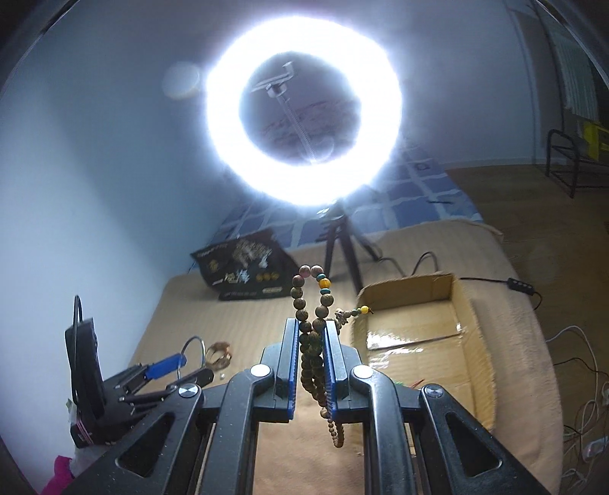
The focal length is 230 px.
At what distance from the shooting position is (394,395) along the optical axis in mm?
62

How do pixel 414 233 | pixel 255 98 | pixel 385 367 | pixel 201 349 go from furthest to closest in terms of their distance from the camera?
1. pixel 414 233
2. pixel 201 349
3. pixel 385 367
4. pixel 255 98

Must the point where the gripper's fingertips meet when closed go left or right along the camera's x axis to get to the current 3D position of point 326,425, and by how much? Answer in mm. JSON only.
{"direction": "right", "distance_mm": 29}

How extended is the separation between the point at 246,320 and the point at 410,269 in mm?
372

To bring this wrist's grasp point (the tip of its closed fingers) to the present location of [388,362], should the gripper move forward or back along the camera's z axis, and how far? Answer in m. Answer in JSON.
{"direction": "forward", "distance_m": 0.190}

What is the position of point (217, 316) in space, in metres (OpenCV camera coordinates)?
(-0.222, 0.129, 0.548)

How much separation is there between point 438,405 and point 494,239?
1.793 ft

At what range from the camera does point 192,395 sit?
6.1cm

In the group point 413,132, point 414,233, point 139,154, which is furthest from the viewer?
point 413,132

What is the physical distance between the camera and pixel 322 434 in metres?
0.272

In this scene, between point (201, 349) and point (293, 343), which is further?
point (201, 349)

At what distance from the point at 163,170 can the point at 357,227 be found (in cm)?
77.1

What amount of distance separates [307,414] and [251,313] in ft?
0.896

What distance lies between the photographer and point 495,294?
0.321 metres

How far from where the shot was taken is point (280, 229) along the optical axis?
0.789 meters

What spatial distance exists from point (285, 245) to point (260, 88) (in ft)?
1.609

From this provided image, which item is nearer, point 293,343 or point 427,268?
point 293,343

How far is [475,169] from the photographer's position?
1.256 metres

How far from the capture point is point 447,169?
1.372 meters

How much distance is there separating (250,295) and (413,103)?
1497 mm

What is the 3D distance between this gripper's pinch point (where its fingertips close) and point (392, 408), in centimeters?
7.8

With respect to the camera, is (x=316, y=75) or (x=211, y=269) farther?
(x=211, y=269)

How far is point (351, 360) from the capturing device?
0.291ft

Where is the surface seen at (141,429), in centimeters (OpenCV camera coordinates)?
(-4.7, 4.7, 4.1)

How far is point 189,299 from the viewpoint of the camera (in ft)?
2.132

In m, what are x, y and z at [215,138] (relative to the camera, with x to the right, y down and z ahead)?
(-0.138, -0.191, 0.300)

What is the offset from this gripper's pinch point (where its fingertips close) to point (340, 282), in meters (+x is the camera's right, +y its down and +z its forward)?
(0.072, 0.002, 0.364)
